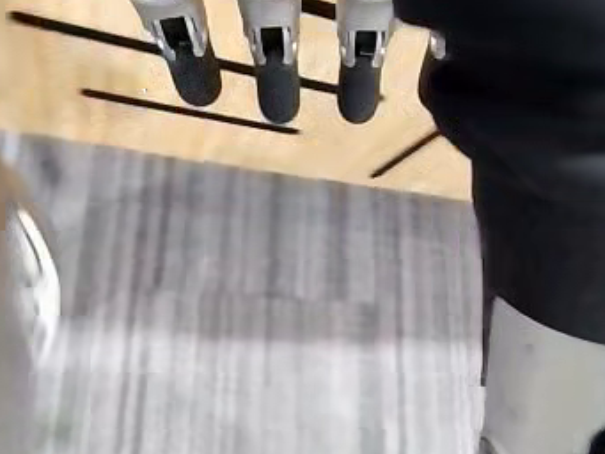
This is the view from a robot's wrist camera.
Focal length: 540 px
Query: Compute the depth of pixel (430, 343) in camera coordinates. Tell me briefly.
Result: Pixel (430, 343) sits 0.717 meters from the camera.
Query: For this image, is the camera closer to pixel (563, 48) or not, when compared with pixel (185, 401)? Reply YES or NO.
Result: YES
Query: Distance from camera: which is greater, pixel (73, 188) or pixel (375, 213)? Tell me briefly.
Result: Out of pixel (73, 188) and pixel (375, 213), the one further from the camera is pixel (375, 213).
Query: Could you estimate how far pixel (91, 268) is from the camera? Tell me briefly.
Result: From where the picture was taken, pixel (91, 268) is about 0.626 meters away.
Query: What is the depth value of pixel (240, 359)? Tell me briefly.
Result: From the lens, pixel (240, 359) is about 0.638 meters away.
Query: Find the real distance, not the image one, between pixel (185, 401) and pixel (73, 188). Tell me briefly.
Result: The segment joining pixel (185, 401) and pixel (73, 188) has a length of 0.280 meters.
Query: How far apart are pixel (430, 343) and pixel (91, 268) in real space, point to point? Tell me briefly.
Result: The distance of pixel (430, 343) from pixel (91, 268) is about 0.438 meters.
